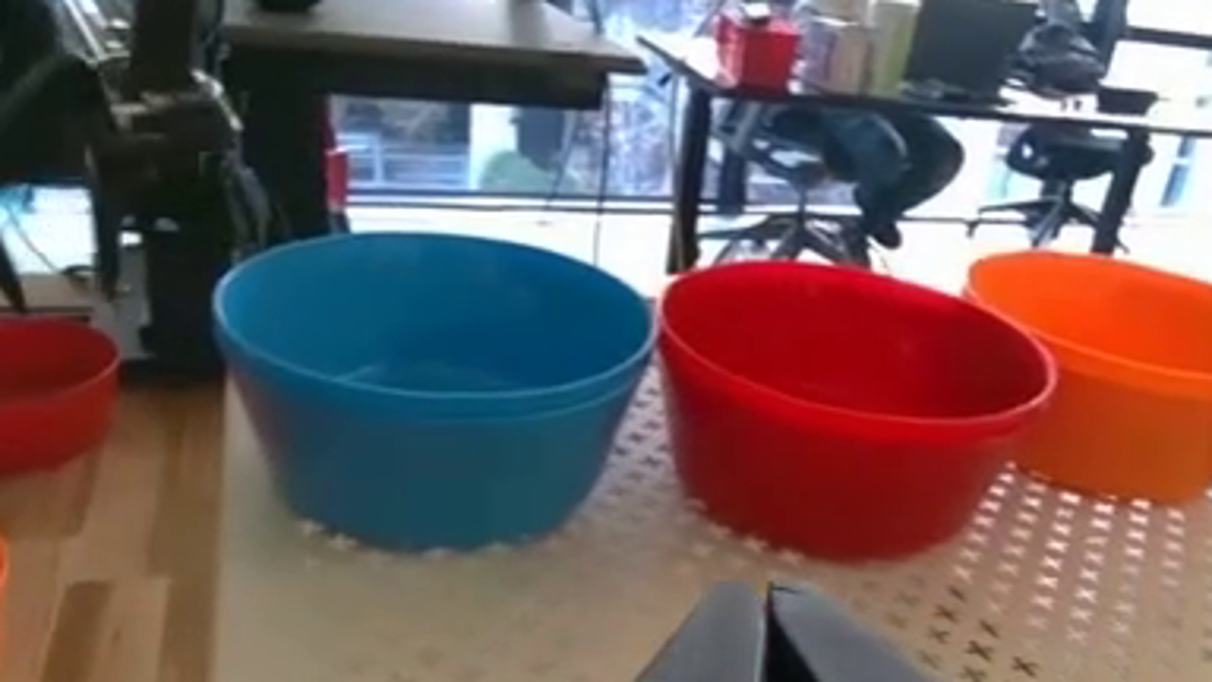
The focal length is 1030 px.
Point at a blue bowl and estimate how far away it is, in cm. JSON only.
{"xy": [418, 326], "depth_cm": 31.6}
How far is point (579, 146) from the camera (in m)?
3.545
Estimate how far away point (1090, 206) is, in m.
3.748
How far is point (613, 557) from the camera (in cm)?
27.6
